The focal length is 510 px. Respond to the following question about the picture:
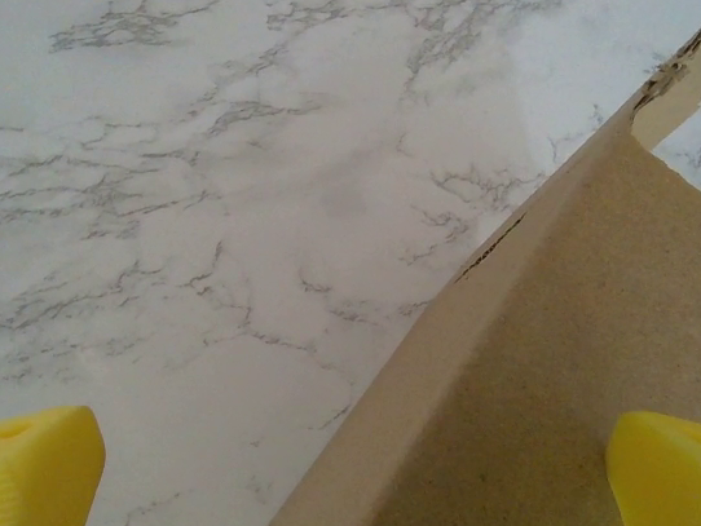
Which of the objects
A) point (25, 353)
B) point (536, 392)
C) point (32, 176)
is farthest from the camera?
point (32, 176)

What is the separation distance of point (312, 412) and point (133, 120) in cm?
17.4

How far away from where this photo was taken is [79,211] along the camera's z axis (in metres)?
0.239

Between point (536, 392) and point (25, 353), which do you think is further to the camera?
point (25, 353)

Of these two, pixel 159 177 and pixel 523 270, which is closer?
pixel 523 270

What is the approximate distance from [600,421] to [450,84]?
26.9cm

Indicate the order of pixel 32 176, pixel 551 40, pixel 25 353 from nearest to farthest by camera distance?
1. pixel 25 353
2. pixel 32 176
3. pixel 551 40

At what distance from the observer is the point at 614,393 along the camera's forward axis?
0.100 metres

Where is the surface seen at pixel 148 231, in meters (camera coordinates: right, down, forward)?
(-0.098, -0.015, 0.244)

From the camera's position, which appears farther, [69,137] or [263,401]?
[69,137]

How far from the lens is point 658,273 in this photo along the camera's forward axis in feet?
0.361

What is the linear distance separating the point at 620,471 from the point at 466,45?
1.017ft

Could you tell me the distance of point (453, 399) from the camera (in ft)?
0.311

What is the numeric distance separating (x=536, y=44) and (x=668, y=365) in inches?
12.41

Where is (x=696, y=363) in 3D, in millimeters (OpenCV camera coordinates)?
(73, 21, 105)

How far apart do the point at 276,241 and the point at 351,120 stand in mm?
89

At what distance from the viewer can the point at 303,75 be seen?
29.8 cm

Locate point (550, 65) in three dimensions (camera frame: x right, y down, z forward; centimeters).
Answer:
(13.9, -13.7, 35.4)

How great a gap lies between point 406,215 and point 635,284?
180 millimetres

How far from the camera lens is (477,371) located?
0.319 feet

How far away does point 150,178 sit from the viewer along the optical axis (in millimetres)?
253

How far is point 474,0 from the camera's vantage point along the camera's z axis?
357 millimetres

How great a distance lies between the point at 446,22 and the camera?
34.2 cm
